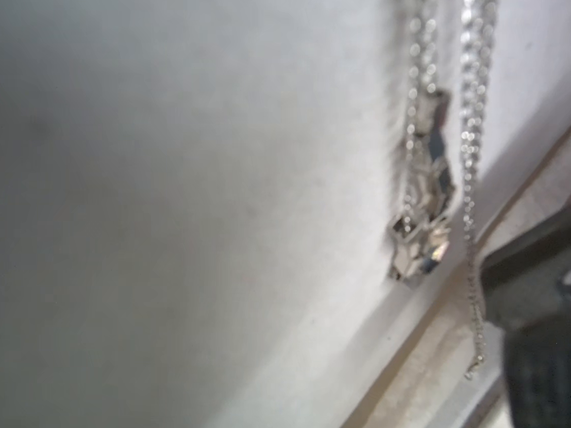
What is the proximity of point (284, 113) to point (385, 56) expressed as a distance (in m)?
0.02

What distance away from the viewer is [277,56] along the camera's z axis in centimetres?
4.0

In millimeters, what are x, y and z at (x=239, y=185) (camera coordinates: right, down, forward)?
(-5, -3, 43)

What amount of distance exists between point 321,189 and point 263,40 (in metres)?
0.02

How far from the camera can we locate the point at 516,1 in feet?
0.20

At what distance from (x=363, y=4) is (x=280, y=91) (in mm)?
14

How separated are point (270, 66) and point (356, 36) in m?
0.01

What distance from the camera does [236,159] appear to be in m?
0.04

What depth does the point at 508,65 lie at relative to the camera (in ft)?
0.22

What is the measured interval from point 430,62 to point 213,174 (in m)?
0.04

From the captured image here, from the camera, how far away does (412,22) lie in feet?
0.15

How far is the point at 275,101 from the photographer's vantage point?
0.04 m

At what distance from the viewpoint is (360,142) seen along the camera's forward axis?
0.161 feet

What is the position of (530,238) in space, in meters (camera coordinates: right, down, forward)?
(0.053, 0.005, 0.066)

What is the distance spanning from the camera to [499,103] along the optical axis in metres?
0.07

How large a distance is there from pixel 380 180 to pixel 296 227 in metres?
0.02

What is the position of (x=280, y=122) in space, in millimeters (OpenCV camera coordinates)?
(0, -9, 42)

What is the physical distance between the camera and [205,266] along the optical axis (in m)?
0.04
